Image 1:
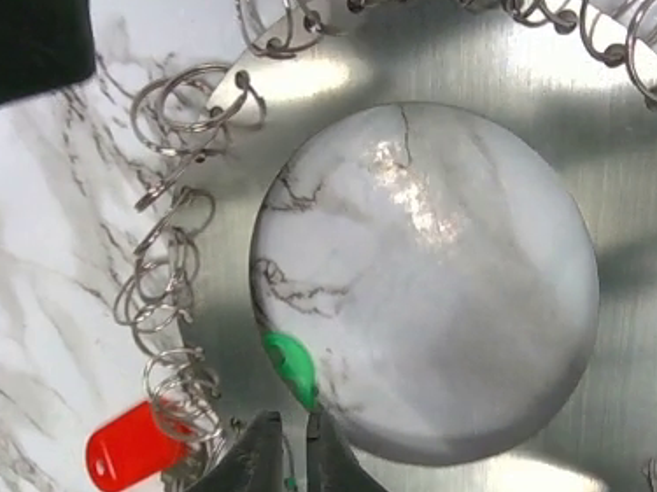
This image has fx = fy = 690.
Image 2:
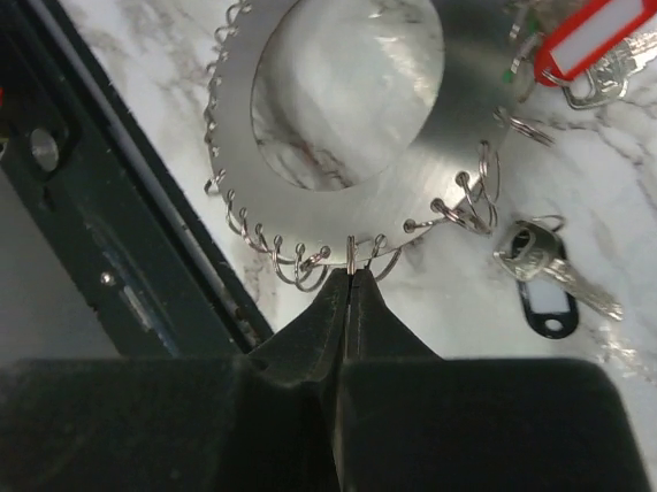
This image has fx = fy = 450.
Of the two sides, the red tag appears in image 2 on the right.
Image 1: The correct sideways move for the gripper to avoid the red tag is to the right.
